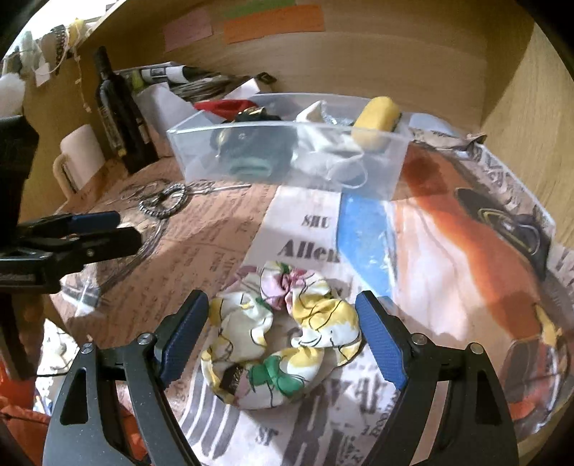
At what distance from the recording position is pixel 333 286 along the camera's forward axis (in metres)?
0.136

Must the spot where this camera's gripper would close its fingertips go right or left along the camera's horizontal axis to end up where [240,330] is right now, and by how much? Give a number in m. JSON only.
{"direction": "left", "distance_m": 0.021}

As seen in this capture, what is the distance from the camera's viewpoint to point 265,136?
0.629ft

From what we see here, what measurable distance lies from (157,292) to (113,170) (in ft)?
1.223

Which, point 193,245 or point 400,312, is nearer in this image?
point 400,312

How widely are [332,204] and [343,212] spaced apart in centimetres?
1.5

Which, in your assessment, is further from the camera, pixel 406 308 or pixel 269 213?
pixel 269 213

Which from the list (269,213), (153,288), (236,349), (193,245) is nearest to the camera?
(236,349)

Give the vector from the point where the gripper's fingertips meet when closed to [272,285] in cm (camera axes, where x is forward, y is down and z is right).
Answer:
(-1.0, -1.0, -0.6)

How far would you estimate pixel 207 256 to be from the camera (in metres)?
0.164

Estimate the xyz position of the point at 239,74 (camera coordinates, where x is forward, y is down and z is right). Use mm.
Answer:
(370, -347, -89)

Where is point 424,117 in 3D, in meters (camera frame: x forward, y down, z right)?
(0.303, -0.224, 0.265)

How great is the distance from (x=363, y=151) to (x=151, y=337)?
0.198m

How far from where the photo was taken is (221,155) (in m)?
0.222

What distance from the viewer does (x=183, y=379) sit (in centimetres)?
9.8

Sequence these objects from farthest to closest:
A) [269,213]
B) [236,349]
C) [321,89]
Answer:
1. [321,89]
2. [269,213]
3. [236,349]

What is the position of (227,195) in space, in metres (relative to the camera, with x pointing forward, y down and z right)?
(0.230, -0.046, -0.057)

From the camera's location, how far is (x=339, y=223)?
180 millimetres

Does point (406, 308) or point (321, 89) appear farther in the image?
point (321, 89)

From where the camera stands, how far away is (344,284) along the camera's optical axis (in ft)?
0.447

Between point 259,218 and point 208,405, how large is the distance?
150 mm

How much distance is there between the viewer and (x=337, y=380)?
0.297 ft

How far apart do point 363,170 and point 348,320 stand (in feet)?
0.467

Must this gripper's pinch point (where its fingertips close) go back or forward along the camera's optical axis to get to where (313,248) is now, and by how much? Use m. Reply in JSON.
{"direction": "forward", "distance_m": 0.033}

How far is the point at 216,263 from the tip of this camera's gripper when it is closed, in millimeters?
60

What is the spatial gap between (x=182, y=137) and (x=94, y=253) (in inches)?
6.67

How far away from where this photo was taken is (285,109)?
0.307 m
